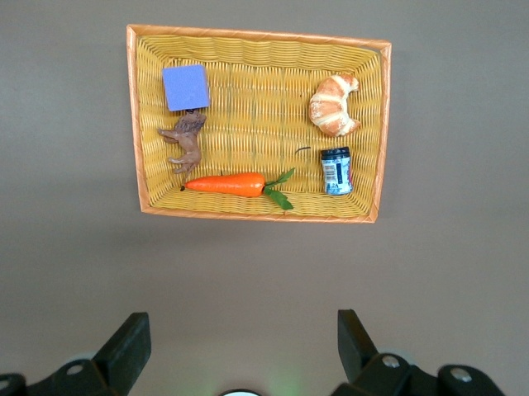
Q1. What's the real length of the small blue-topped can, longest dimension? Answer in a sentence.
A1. In real life, the small blue-topped can is about 7.7 centimetres long.

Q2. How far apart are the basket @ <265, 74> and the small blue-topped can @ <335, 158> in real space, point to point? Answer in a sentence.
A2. Going straight from the basket @ <265, 74> to the small blue-topped can @ <335, 158> covers 18.2 centimetres.

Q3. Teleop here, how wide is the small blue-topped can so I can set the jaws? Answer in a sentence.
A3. The real width of the small blue-topped can is roughly 4.2 centimetres.

